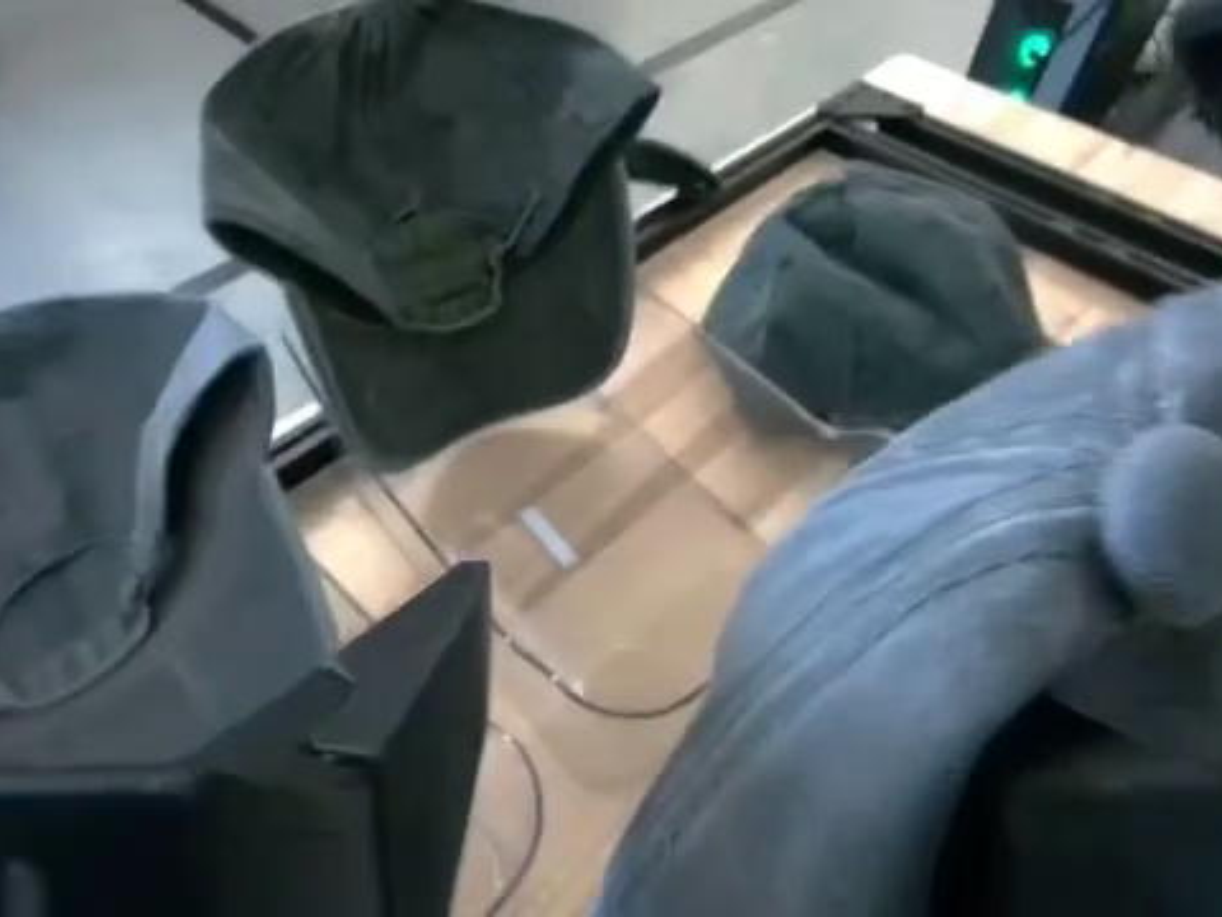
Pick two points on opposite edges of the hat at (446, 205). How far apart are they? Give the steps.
Real size ≈ 17.3 cm
Edge pixels: (275, 275), (641, 127)
Apparent size = sqrt((641 - 275)^2 + (275 - 127)^2) = 395 px
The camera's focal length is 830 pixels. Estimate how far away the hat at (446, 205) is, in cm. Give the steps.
Depth = focal length * real size / apparent size = 830 * 17.3 / 395 = 36.4 cm
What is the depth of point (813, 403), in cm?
44.1
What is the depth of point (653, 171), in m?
0.58
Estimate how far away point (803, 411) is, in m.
0.45
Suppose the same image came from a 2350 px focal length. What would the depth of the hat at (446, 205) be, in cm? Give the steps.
Depth = focal length * real size / apparent size = 2350 * 17.3 / 395 = 102.9 cm
